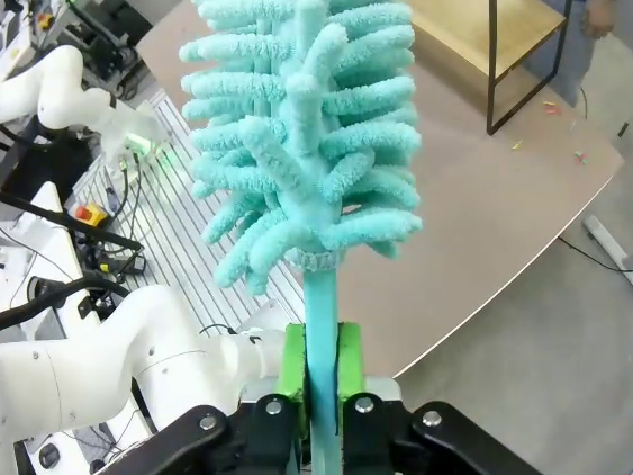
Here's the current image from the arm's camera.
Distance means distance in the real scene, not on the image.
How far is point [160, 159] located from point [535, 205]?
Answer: roughly 99.0 centimetres
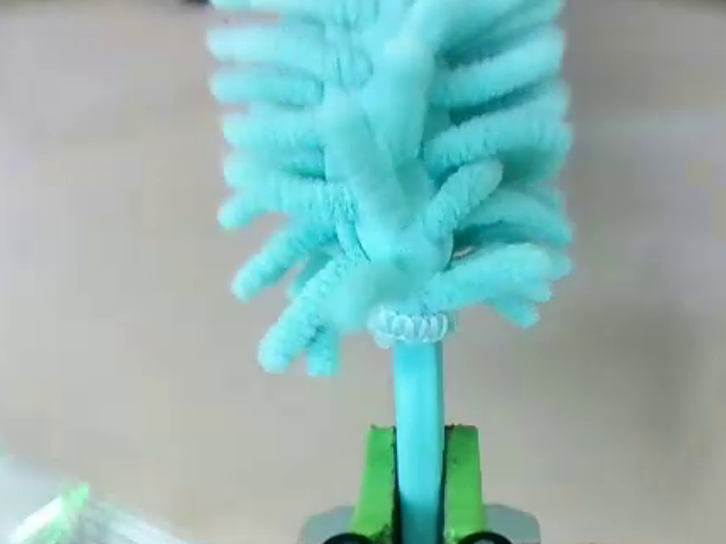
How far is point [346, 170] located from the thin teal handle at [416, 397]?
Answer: roughly 4.5 centimetres
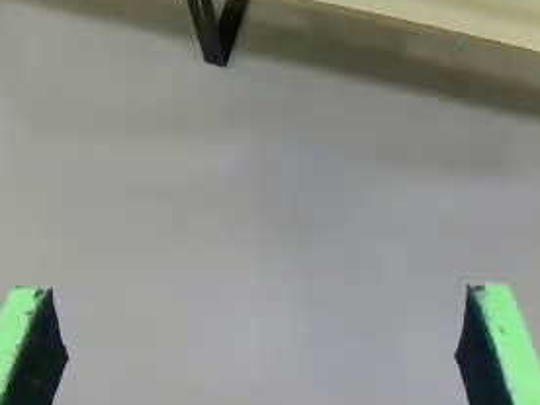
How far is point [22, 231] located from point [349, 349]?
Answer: roughly 34.0 centimetres
